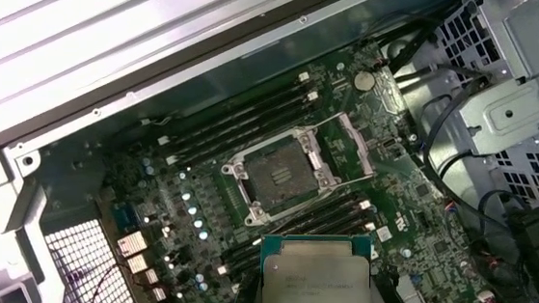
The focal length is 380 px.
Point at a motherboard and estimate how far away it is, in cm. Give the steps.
Position in the image: (309, 152)
Edges: (134, 291), (426, 179)
Size in pixels = √((426 - 134)² + (291 - 179)²) = 313 px
Physical size ≈ 29.8 cm
Depth = focal length × physical size / size in pixels = 380 × 29.8 / 313 = 36.2 cm
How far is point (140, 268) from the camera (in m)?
0.345
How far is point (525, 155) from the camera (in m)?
0.337
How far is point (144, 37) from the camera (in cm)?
40.4
